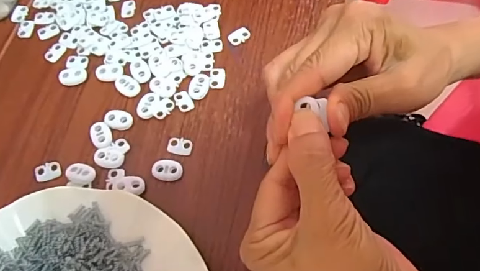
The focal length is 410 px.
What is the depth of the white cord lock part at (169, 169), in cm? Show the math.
Opposite edges: (151, 170), (183, 170)
Actual size ~ 2.4 cm
Size in the image = 183 - 151 = 32 px
Distance from the camera = focal length * actual size / size in the image = 410 * 2.4 / 32 = 30.8 cm
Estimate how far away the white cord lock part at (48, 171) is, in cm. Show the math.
Opposite edges: (34, 175), (61, 168)
Actual size ~ 2.1 cm
Size in the image = sqrt((61 - 34)**2 + (175 - 168)**2) = 28 px
Distance from the camera = focal length * actual size / size in the image = 410 * 2.1 / 28 = 30.8 cm
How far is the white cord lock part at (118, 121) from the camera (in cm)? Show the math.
Opposite edges: (103, 120), (133, 120)
Actual size ~ 2.4 cm
Size in the image = 133 - 103 = 30 px
Distance from the camera = focal length * actual size / size in the image = 410 * 2.4 / 30 = 32.8 cm
